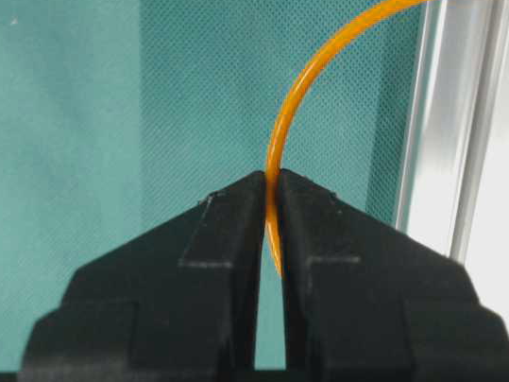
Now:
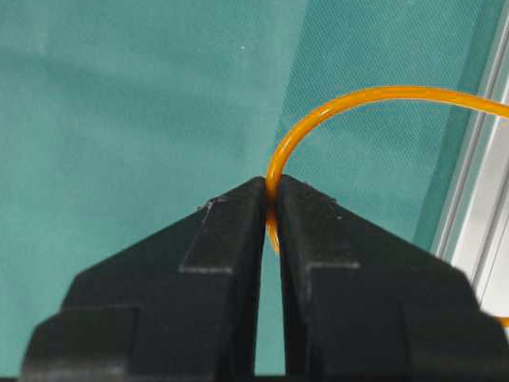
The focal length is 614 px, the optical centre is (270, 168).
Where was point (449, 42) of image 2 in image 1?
out of view
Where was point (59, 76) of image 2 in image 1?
out of view
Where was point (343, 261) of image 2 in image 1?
on the gripper
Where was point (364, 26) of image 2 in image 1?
out of view
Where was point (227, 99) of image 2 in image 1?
out of view
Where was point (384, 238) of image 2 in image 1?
on the gripper
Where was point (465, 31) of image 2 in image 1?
out of view
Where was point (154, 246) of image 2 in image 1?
on the gripper
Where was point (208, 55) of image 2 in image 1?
out of view
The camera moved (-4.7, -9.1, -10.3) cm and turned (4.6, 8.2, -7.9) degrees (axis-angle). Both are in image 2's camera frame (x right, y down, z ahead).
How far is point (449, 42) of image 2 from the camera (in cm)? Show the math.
In image 1: out of view, so can't triangulate
Depth by eye ≈ 27.8 cm
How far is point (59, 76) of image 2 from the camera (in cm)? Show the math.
In image 1: out of view, so can't triangulate
Depth by eye ≈ 27.7 cm
